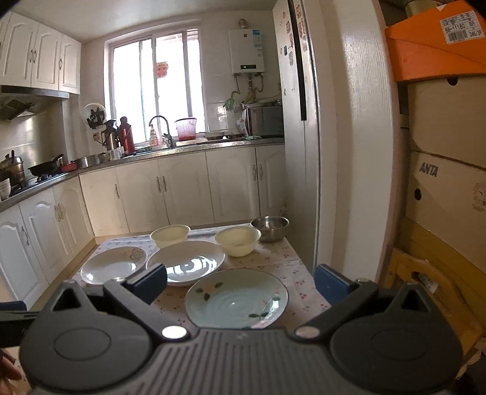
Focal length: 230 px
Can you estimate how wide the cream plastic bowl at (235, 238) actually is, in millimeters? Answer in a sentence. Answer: In reality, the cream plastic bowl at (235, 238) is 92 mm wide.
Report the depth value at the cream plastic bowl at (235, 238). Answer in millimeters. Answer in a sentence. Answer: From the lens, the cream plastic bowl at (235, 238) is about 535 mm away.
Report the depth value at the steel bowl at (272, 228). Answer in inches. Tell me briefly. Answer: The steel bowl at (272, 228) sits 21.9 in from the camera.
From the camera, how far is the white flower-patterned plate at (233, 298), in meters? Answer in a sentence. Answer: In this image, the depth of the white flower-patterned plate at (233, 298) is roughly 0.352 m.
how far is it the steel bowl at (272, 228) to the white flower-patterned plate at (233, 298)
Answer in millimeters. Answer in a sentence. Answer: The steel bowl at (272, 228) and the white flower-patterned plate at (233, 298) sit about 244 mm from each other.
